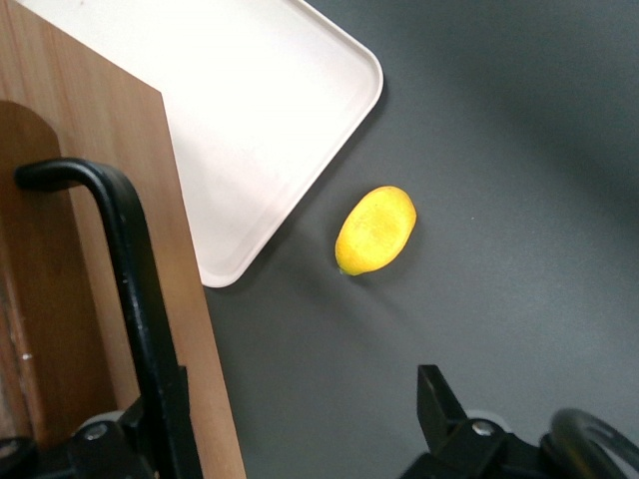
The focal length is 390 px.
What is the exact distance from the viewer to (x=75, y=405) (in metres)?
0.121

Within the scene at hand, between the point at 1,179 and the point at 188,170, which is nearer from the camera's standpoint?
the point at 1,179

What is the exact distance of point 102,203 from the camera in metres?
0.112

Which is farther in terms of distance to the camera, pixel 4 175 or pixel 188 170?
pixel 188 170

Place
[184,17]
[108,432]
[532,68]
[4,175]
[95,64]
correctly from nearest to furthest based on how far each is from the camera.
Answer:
[108,432]
[4,175]
[95,64]
[532,68]
[184,17]

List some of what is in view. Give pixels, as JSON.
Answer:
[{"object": "dark wire handle", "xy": [125, 288]}]

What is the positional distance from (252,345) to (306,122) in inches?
8.95

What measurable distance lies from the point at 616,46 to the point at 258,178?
33.2 centimetres

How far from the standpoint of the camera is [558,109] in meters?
0.332

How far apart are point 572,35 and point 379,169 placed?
0.198 metres

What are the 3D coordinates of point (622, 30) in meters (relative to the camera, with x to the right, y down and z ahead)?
(0.250, -0.176, 0.321)

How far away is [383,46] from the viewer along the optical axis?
0.352 m

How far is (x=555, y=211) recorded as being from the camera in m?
0.337

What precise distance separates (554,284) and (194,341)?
307 millimetres

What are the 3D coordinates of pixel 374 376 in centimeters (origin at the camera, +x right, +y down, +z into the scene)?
(4.9, 13.2, 37.1)

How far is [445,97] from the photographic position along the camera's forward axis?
13.63 inches

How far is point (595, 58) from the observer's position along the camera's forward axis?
32.5 cm

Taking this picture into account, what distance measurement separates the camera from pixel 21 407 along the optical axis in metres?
0.107
